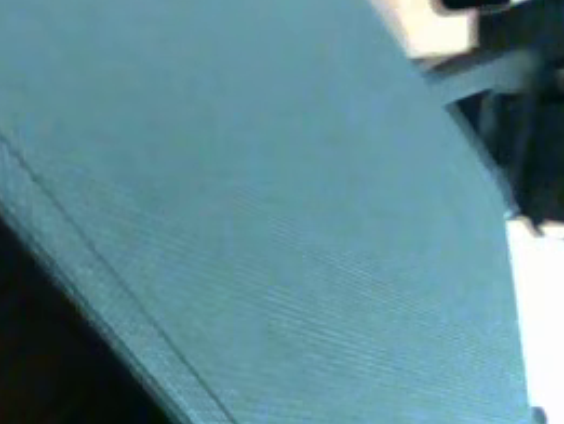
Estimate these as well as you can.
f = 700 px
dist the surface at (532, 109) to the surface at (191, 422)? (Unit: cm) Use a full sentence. From the surface at (532, 109) to the surface at (191, 422) it is 25.5 cm.
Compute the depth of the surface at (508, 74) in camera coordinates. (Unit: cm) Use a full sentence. In this image, the depth of the surface at (508, 74) is roughly 29.1 cm.
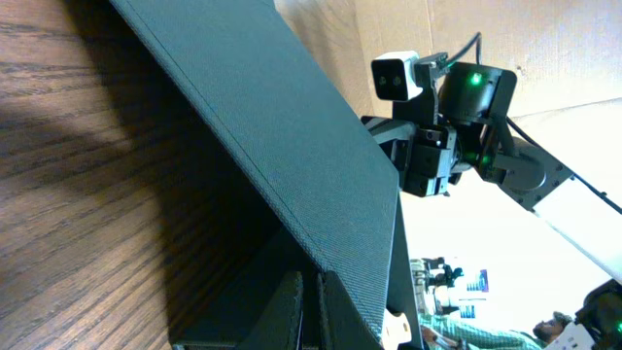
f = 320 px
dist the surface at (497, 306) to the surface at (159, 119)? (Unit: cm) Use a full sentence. From the surface at (497, 306) to the surface at (159, 119) it is 250.5 cm.
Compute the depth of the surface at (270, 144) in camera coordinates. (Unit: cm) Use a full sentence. In this image, the depth of the surface at (270, 144) is roughly 12.0 cm.
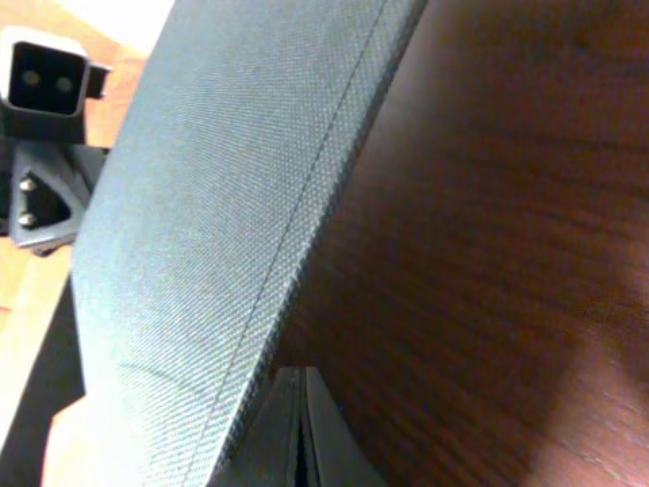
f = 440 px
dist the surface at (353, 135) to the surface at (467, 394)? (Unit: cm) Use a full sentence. From the surface at (353, 135) to the surface at (467, 394) it is 9.0 cm.
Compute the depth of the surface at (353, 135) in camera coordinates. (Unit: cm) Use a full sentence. In this image, the depth of the surface at (353, 135) is roughly 9.3 cm.
